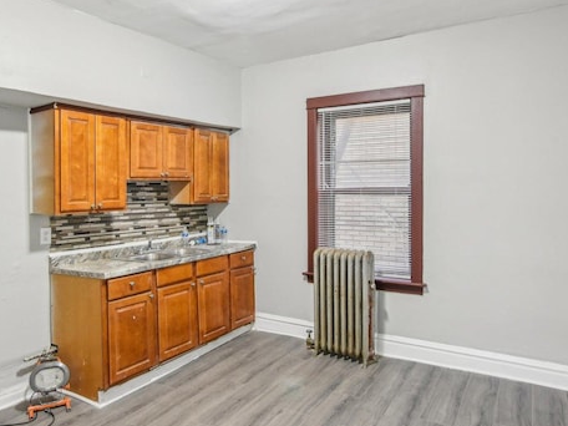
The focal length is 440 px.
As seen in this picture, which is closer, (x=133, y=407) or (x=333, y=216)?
(x=133, y=407)

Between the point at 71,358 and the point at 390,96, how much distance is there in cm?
321

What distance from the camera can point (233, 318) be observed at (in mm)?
4207

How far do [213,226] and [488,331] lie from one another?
2.72 m

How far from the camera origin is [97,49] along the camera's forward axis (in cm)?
304

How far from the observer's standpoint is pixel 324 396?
10.2 feet

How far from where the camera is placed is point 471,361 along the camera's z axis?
351 cm

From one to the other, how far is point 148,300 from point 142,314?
0.11 meters

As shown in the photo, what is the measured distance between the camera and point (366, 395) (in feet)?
10.3

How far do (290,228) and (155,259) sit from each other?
133 cm

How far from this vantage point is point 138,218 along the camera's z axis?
3938 mm

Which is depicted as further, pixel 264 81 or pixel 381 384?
pixel 264 81

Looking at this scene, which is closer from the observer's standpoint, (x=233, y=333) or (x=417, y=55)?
(x=417, y=55)

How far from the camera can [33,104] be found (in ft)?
9.71

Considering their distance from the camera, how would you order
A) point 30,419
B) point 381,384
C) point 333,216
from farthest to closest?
point 333,216
point 381,384
point 30,419

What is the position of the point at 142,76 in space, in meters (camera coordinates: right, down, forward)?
(-1.11, -1.07, 3.38)

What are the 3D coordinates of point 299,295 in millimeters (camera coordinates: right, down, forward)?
(147, 797, 4303)

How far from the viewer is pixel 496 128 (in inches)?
132

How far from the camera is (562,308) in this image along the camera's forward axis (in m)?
3.19

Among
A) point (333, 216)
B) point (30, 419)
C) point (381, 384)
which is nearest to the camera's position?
point (30, 419)

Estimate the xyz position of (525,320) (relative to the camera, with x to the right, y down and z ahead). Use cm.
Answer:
(176, 78, 332)

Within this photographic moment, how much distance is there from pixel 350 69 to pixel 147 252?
2.45 metres

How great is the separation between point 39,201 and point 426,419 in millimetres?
2950
